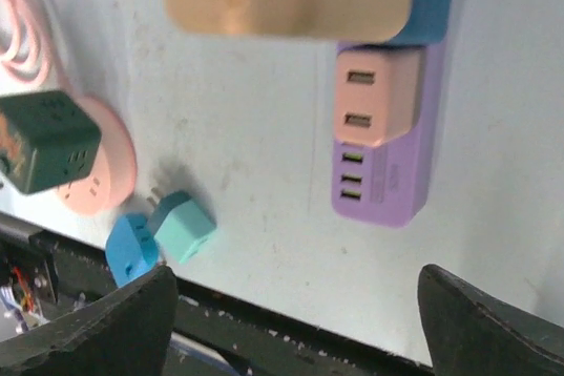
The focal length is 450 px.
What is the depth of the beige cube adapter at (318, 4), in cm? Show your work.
Physical size ~ 7.5 cm
Opposite edges: (165, 4), (411, 4)
Size in the image = 411 - 165 = 246 px
Distance from the camera = focal length * physical size / size in the image = 450 * 7.5 / 246 = 13.7 cm
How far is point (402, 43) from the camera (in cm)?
18.0
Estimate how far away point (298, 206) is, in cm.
32.0
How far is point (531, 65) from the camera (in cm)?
22.0
